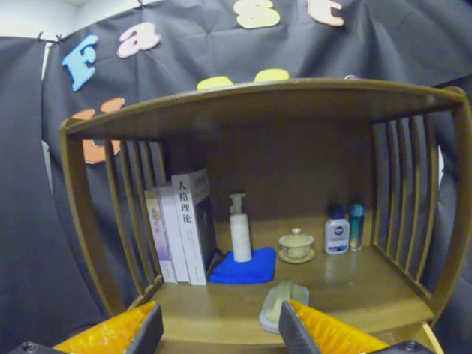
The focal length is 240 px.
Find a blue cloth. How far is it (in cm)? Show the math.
Position in the image: (253, 271)
Edge pixels: (217, 265), (274, 265)
Span in the image = 274 - 217 = 57 px
Real span ≈ 12.8 cm
Distance = focal length × real span / span in the image = 240 × 12.8 / 57 = 53.9 cm
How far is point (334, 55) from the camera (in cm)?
68.8
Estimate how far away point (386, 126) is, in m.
0.402
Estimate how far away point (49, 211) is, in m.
0.933
